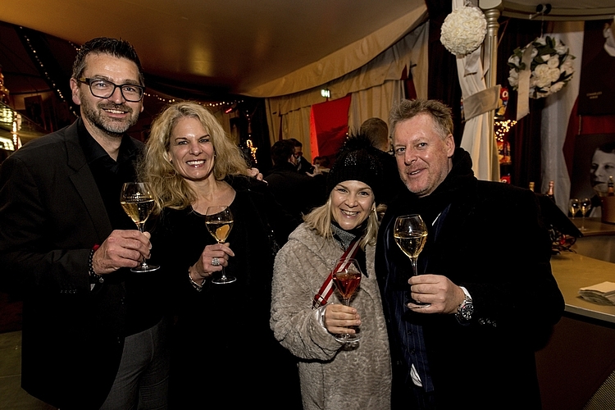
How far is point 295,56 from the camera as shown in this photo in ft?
21.8

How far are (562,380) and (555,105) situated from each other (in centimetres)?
375

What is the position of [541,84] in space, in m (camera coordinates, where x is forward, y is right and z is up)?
(3.56, 2.23, 1.14)

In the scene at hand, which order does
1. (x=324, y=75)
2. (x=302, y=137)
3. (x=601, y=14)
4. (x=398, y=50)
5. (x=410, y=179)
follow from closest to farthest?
(x=410, y=179) → (x=601, y=14) → (x=398, y=50) → (x=324, y=75) → (x=302, y=137)

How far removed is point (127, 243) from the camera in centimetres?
133

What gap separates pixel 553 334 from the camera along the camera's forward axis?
1.95 metres

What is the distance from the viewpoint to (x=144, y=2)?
405 centimetres

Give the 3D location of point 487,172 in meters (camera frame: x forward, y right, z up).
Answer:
(2.77, 1.33, 0.24)

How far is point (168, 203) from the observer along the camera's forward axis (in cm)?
194

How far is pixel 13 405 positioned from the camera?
3.12 meters

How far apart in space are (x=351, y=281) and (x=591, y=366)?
1418 mm

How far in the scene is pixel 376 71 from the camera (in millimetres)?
6230

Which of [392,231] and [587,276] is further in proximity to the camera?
[587,276]

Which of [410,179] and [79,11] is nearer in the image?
[410,179]

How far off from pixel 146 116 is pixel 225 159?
28.7ft

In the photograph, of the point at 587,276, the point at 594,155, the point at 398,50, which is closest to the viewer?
the point at 587,276

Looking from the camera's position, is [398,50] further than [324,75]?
No

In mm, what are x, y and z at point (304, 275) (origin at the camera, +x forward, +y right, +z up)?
(1676, -13, -318)

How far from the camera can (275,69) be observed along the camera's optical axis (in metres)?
7.65

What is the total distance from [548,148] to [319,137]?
14.8 ft

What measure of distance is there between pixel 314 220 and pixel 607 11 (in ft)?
11.6

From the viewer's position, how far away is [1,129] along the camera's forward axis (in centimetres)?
472

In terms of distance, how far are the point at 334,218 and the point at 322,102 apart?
6.39 metres
